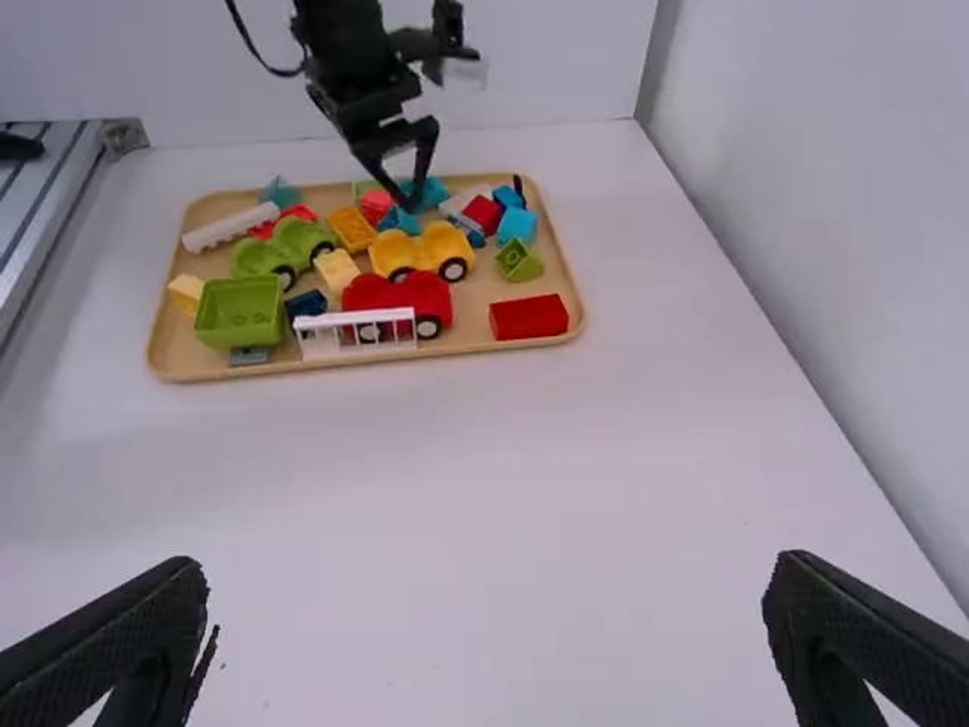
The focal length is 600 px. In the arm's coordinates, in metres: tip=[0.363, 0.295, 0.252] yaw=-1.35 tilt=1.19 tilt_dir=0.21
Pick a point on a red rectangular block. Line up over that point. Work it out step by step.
Red rectangular block: pixel (539, 317)
Where the gripper would land: below the image
Error right in the image: about 0.053 m
Error up in the image: about 0.346 m
Image right, in the arm's axes = (cos(yaw), sin(yaw)) = (cos(-1.35), sin(-1.35)) = (0.219, -0.976)
Image up, in the arm's axes = (-sin(yaw), cos(yaw)) = (0.976, 0.219)
Move = error right * image right + error up * image up = 0.053 * (0.219, -0.976) + 0.346 * (0.976, 0.219) = (0.349, 0.024) m
Goal = tip + move = (0.363, 0.295) + (0.349, 0.024) = (0.712, 0.319) m
Length of the move = sqrt(0.349^2 + 0.024^2) = 0.350 m
Lined up to begin with (within 0.02 m)? 0.350 >= 0.02, so no
